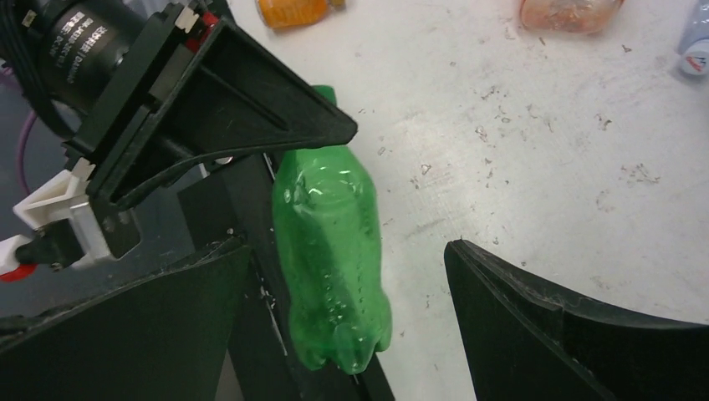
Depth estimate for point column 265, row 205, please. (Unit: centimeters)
The range from the camera to point column 265, row 205 is 47.3 cm.
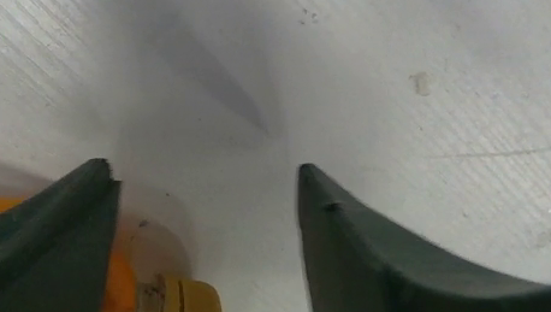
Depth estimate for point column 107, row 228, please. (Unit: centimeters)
The range from the camera to point column 107, row 228 is 13.4 cm.
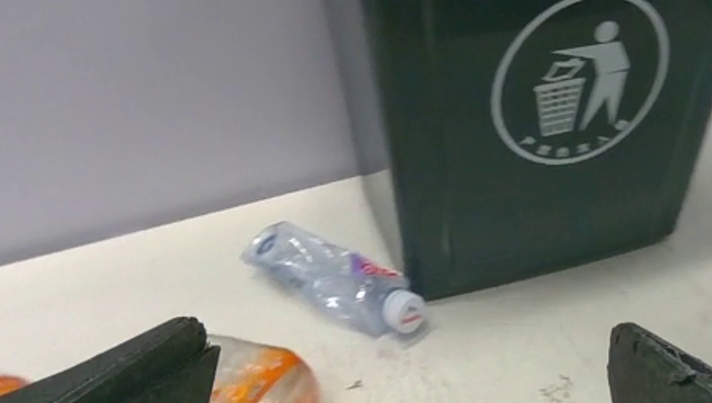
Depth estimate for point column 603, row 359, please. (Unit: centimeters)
The range from the camera to point column 603, row 359 is 50.0 cm.
